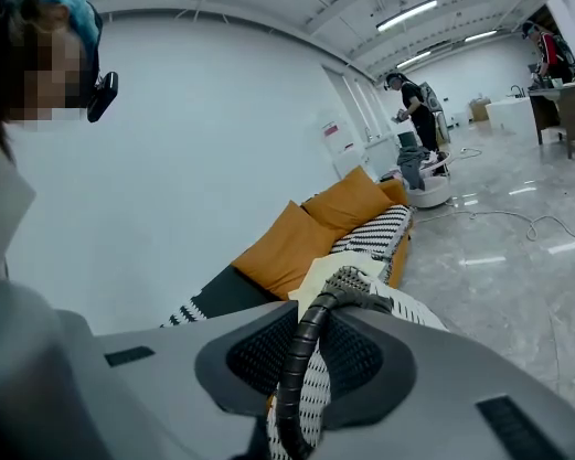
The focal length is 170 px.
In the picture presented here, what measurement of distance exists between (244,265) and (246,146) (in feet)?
2.505

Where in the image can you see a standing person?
[407,110]

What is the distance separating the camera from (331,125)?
139.1cm

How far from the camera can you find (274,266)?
2.572 ft

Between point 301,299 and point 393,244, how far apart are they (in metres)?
0.501

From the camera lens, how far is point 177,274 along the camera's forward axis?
71.0 centimetres

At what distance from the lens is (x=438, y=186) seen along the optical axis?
1.062m

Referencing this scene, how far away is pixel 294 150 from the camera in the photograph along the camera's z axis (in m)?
1.292

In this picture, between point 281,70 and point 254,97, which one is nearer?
point 254,97

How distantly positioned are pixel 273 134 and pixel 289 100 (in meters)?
0.541

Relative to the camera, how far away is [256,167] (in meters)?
1.059

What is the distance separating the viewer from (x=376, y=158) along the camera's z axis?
1.977 m

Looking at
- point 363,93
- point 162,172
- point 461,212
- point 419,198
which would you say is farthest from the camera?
point 363,93

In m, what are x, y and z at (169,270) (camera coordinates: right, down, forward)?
(-0.540, 0.186, 0.692)

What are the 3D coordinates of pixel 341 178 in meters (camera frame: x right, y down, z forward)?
(0.552, -0.539, 1.616)

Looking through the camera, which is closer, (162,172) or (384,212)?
(162,172)

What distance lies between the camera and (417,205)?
1287mm

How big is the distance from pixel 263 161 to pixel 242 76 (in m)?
0.807
